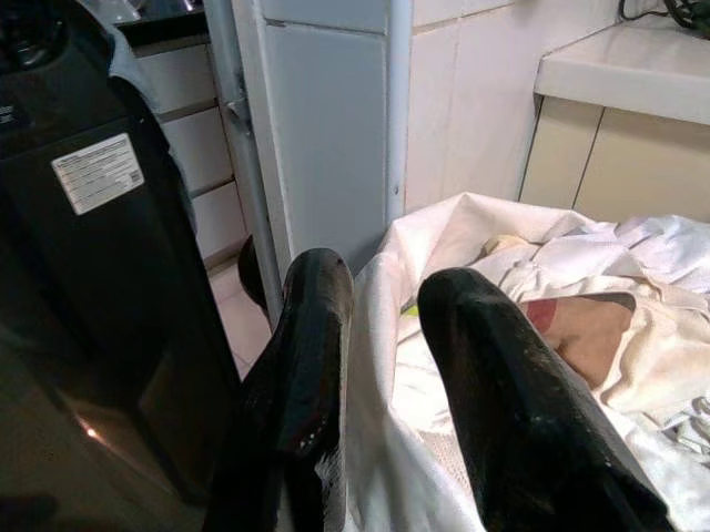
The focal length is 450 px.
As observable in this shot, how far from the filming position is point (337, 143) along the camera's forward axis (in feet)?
1.133

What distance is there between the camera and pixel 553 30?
0.394 metres

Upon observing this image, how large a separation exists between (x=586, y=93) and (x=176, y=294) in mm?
447

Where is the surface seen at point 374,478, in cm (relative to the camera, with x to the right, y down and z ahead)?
(0.9, 9.6, 19.7)

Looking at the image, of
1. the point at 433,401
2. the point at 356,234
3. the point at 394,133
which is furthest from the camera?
the point at 356,234

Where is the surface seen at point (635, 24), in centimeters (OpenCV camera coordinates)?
(32.2, -27.0, 51.0)

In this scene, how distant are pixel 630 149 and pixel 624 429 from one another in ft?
0.879

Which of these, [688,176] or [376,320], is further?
[688,176]

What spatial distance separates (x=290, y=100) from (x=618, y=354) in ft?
0.967

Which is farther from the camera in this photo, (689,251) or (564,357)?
(689,251)

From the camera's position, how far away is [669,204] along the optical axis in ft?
1.356

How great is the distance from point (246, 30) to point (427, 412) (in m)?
0.300

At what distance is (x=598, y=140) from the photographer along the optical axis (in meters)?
0.434

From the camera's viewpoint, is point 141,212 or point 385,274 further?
point 141,212

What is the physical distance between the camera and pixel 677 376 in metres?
0.282

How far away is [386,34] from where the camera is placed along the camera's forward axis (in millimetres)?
273

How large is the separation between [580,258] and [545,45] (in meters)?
0.202

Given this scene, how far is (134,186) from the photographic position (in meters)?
0.385

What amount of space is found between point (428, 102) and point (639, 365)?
215 mm

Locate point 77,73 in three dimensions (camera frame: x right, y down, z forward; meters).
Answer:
(-0.202, -0.137, 0.327)

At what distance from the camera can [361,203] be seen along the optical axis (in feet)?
1.184

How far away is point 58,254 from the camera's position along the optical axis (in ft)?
1.179

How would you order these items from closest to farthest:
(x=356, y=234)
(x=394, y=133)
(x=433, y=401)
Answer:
(x=433, y=401) < (x=394, y=133) < (x=356, y=234)
